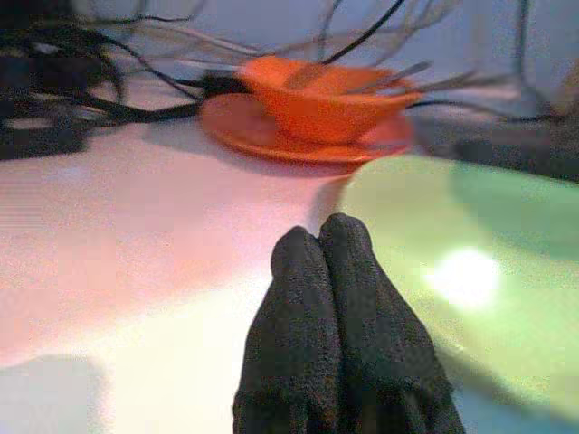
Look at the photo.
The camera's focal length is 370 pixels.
1. how far away is the spot at (210, 147) from the camera in this shot
Answer in mm. Leave out the unit.
337
2. how far away is the spot at (269, 50) from the camera in this shot
Answer in mm. Leave out the unit.
492
3. how far away is the spot at (135, 396) from the camera in this shot
Answer in mm. Leave out the unit.
140
4. how far away is the spot at (192, 244) from the camera in this shot
Answer in mm. Leave out the unit.
219
5. how far away is the spot at (159, 174) from the camera in this shot
Answer in mm. Leave out the unit.
290
6. how far away is the spot at (215, 56) from the camera in this shot
Answer in mm. Leave out the unit.
488
7. Distance between the spot at (210, 147) and the spot at (215, 56) please
Answer in mm. Leave out the unit.
216
8. Between the spot at (159, 174) and the spot at (135, 396), how far is it (mm)? Leave out the unit.
188
